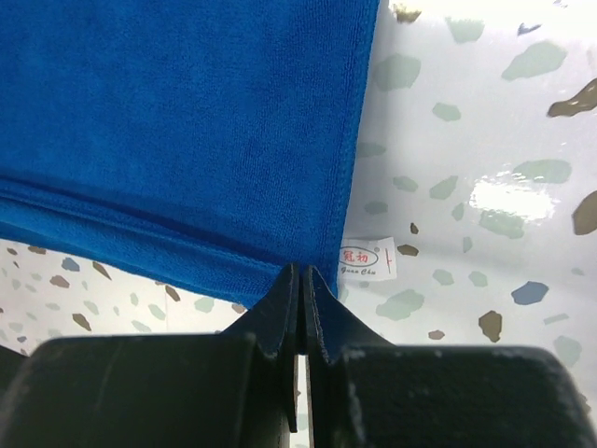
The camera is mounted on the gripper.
camera to the small white label at pixel 366,259 distance pls roughly 195 mm
Of the point at 46,234 and the point at 483,312, which sits deeper in the scene? the point at 46,234
what is distance of the point at 336,150 to the camera roughly 162 mm
If I drew a straight line from the small white label at pixel 366,259 to the point at 336,150, how long would it be? roughly 63 mm
For this image, determine the depth of the point at 414,269. roughly 189 mm
Find the depth of the point at 85,186. roughly 212 mm
What's the distance to the point at 432,324 from the camera position? roughly 199 mm
